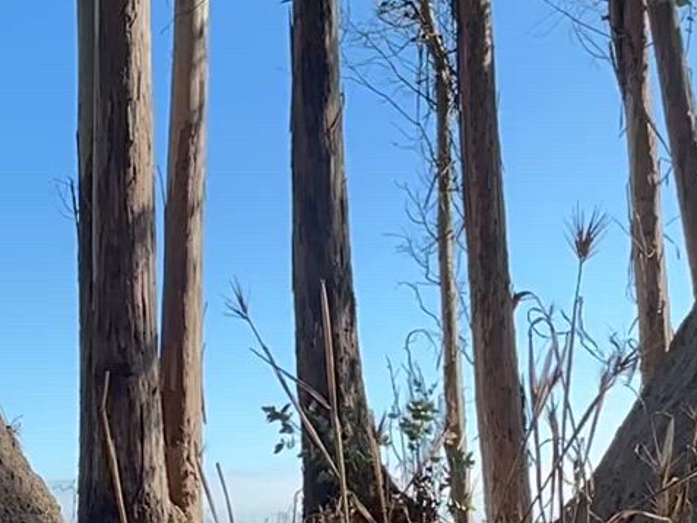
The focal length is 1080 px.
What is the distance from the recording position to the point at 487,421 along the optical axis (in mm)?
8337

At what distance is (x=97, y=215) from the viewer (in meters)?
6.82

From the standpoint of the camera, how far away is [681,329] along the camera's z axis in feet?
13.0

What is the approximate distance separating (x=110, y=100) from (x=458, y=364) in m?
6.79

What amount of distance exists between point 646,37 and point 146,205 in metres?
5.70

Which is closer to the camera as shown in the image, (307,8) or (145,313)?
(145,313)

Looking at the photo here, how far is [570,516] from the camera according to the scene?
4.58 feet

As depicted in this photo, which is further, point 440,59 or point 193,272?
point 440,59

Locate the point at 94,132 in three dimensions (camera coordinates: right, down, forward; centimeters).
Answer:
(-165, -84, 694)

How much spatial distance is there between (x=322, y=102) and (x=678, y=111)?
10.4ft

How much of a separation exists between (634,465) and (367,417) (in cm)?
213

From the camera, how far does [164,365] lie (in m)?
8.13

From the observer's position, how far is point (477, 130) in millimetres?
8480

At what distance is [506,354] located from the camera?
27.2ft

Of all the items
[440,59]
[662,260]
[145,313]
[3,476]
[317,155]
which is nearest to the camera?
[3,476]

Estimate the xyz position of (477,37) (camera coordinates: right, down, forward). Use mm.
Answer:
(1024, -1789, 8699)

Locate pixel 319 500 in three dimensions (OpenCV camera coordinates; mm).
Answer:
(-217, 1778, 7956)

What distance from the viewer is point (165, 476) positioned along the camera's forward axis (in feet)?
23.2

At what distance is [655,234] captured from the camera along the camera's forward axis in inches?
398

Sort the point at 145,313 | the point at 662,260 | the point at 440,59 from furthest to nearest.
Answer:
the point at 440,59 > the point at 662,260 > the point at 145,313

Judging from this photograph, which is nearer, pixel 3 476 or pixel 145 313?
pixel 3 476

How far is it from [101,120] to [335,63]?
224 centimetres

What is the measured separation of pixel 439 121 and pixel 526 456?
11633 mm
